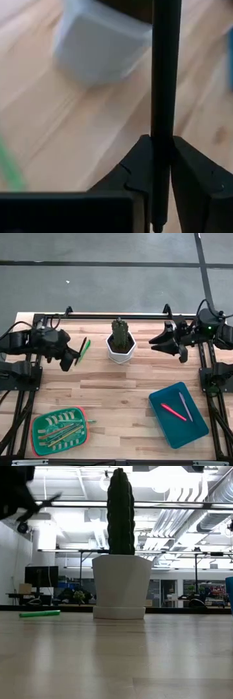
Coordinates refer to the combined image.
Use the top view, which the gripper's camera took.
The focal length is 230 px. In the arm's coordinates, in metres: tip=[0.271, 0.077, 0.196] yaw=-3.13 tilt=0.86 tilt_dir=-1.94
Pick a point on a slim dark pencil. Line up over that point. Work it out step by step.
Slim dark pencil: at (165, 63)
Where the gripper would land: (85, 189)
Error right in the picture ≈ -0.016 m (as if seen from straight overhead; perspective puts the point's pixel right of the landing spot)
Error up in the picture ≈ 0.023 m
Picture right, in the arm's axes = (cos(yaw), sin(yaw)) = (cos(-3.13), sin(-3.13)) = (-1.000, -0.012)
Picture up, in the arm's axes = (-sin(yaw), cos(yaw)) = (0.012, -1.000)
Move = error right × picture right + error up × picture up = -0.016 × (-1.000, -0.012) + 0.023 × (0.012, -1.000) = (0.016, -0.023) m
Goal = tip + move = (0.271, 0.077) + (0.016, -0.023) = (0.287, 0.054) m
Length of the move = √(0.016² + (-0.023)²) = 0.028 m
Lined up to begin with (within 0.02 m)? 0.028 ≥ 0.02, so no
